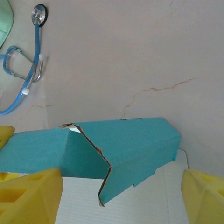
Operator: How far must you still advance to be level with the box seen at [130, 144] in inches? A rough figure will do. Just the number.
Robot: 1
